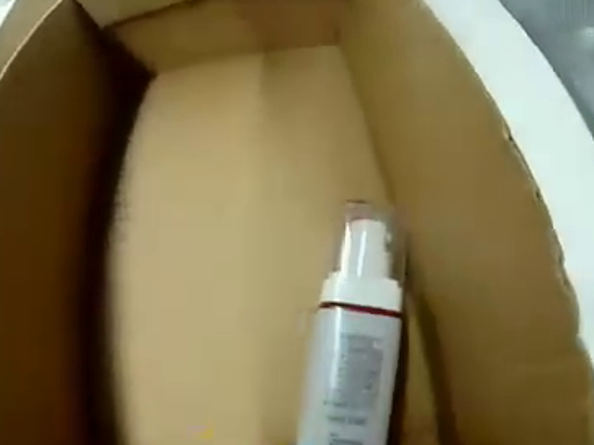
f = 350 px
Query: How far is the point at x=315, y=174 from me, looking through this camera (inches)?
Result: 6.2
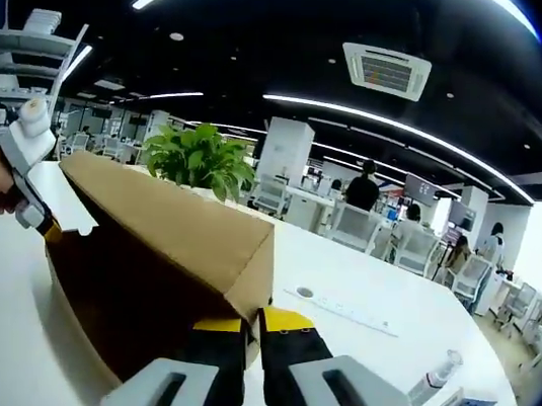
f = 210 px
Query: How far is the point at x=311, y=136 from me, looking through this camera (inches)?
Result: 223.9
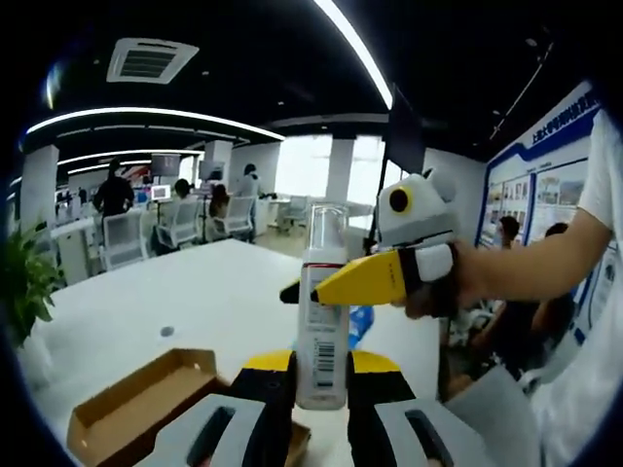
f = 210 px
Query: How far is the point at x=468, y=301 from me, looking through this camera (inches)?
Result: 7.0
